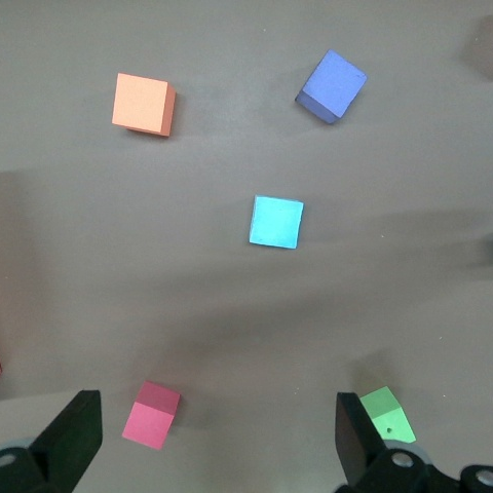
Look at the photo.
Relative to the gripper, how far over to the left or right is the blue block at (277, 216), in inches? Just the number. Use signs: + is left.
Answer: -2.0
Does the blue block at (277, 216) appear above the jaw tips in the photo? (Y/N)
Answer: Y.
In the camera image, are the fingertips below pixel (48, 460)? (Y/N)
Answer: N.
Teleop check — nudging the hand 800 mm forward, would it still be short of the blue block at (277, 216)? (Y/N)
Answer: N.
